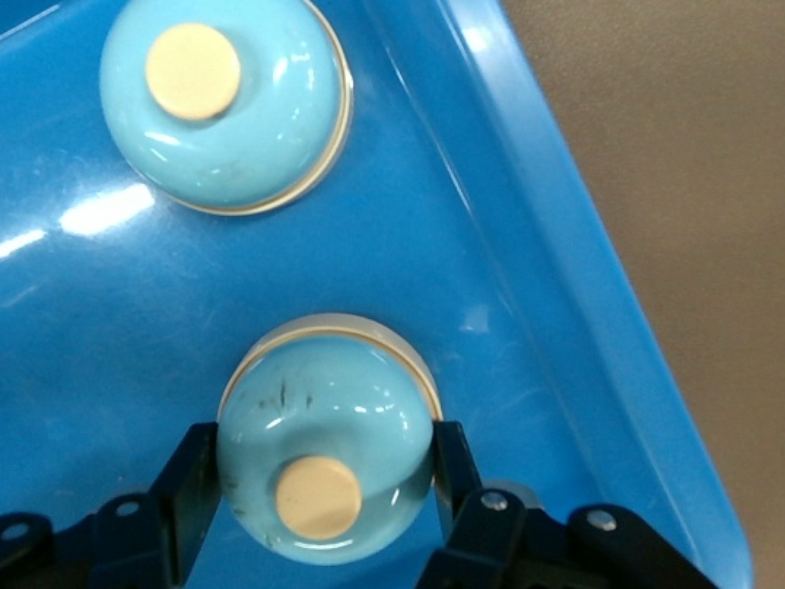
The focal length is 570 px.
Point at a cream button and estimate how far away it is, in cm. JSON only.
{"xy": [191, 64], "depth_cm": 11.8}
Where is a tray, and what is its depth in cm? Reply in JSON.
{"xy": [78, 312], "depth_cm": 16.8}
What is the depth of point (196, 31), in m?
0.117
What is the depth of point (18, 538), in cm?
10.1
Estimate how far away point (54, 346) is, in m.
0.170
